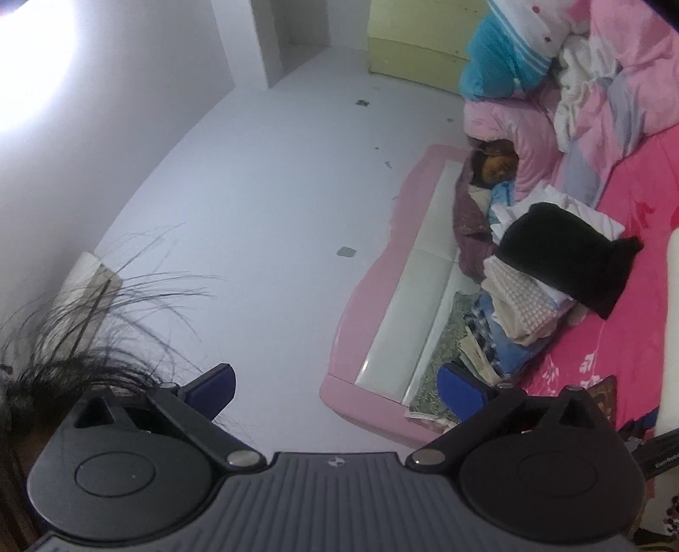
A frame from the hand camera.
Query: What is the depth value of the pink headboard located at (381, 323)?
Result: About 1288 millimetres.
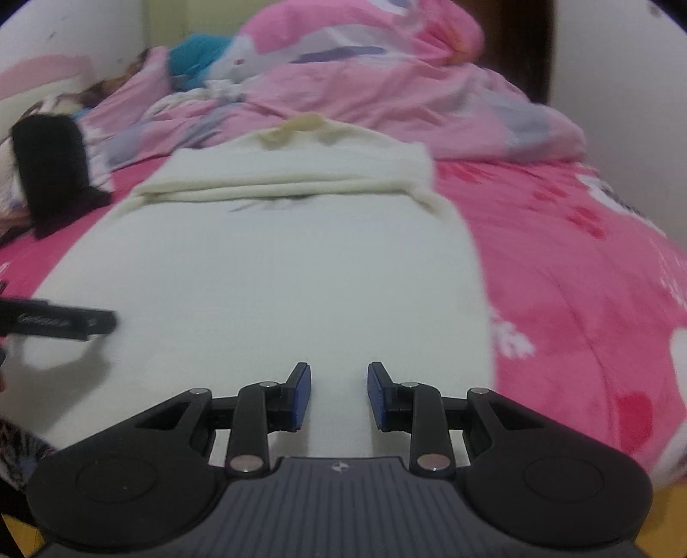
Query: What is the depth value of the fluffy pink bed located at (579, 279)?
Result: About 251 millimetres.
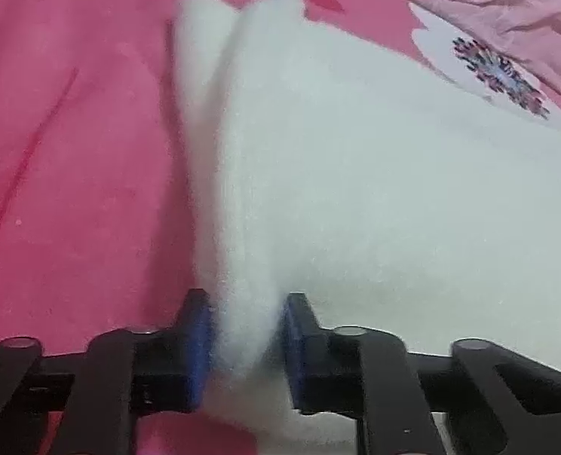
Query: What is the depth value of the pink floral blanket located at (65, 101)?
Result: About 217 millimetres.
